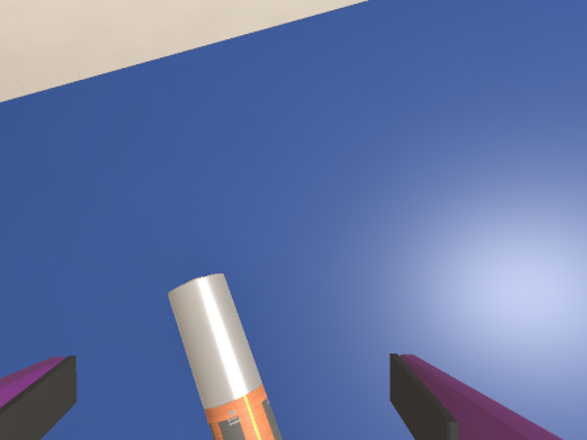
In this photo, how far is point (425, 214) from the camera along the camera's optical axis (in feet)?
0.525

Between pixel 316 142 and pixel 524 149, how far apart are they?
0.284ft

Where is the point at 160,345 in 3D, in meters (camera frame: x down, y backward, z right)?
(0.047, -0.143, -0.050)

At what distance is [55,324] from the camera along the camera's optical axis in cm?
14.2

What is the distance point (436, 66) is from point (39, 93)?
17.8 centimetres

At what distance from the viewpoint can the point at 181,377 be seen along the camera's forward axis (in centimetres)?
14.1

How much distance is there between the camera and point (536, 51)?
0.592ft

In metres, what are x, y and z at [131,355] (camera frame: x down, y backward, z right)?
(0.051, -0.141, -0.061)

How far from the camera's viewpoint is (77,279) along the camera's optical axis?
14.7cm

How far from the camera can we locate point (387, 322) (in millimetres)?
149

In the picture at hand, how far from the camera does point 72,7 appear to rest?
1.178 ft

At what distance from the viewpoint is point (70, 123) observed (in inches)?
6.37

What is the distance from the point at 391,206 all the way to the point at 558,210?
0.066 meters

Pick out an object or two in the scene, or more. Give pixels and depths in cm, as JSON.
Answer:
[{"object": "battery", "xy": [231, 392], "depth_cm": 12.1}]
